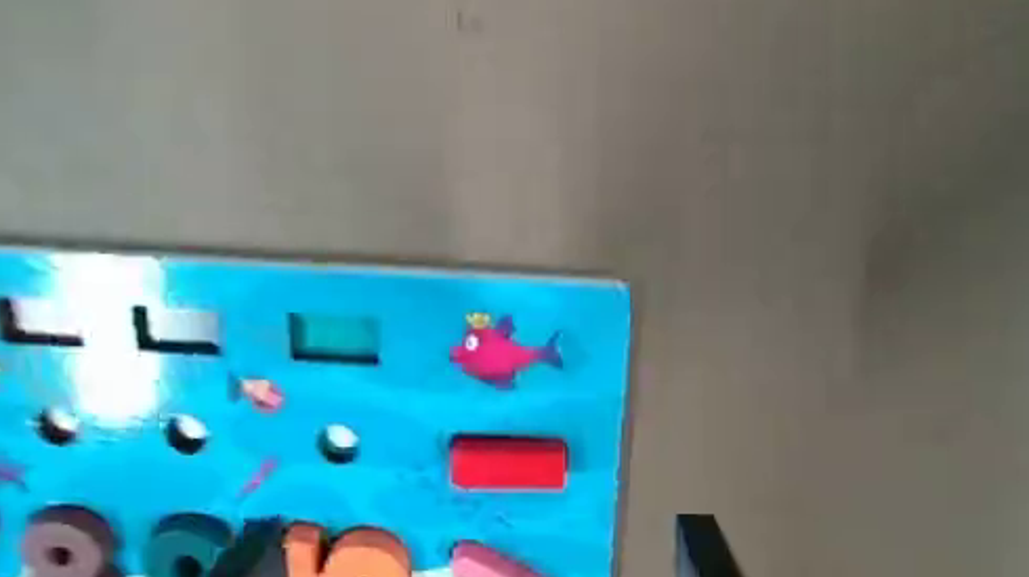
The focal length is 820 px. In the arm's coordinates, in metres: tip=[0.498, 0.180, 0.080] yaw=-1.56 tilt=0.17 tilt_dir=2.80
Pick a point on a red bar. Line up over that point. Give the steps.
Red bar: pixel (511, 466)
Where the gripper would land: (516, 376)
Error right in the picture ≈ -0.001 m
Error up in the picture ≈ -0.024 m
Picture right, in the arm's axes = (cos(yaw), sin(yaw)) = (cos(-1.56), sin(-1.56)) = (0.011, -1.000)
Picture up, in the arm's axes = (-sin(yaw), cos(yaw)) = (1.000, 0.011)
Move = error right × picture right + error up × picture up = -0.001 × (0.011, -1.000) + (-0.024) × (1.000, 0.011) = (-0.024, 0.001) m
Target = tip + move = (0.498, 0.180) + (-0.024, 0.001) = (0.474, 0.181) m
Distance to move = √((-0.024)² + 0.001²) = 0.024 m
Lined up before the move (within 0.02 m)? 0.024 ≥ 0.02, so no
